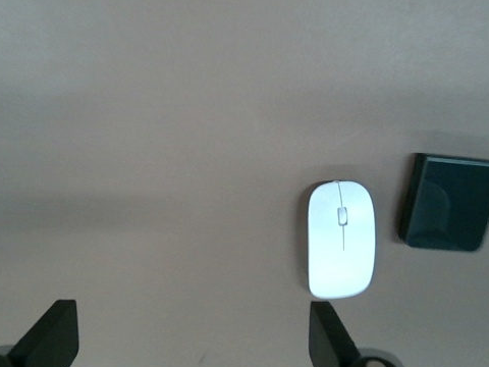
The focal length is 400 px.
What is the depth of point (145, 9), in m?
0.298
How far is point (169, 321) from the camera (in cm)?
37.4
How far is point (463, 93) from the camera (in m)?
0.320
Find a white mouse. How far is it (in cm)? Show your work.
Pixel: (340, 207)
Endpoints: (308, 240), (375, 240)
Size in pixels = 375 - 308 = 67 px
True size ≈ 5.6 cm
Depth = focal length × true size / size in pixels = 400 × 5.6 / 67 = 33.4 cm
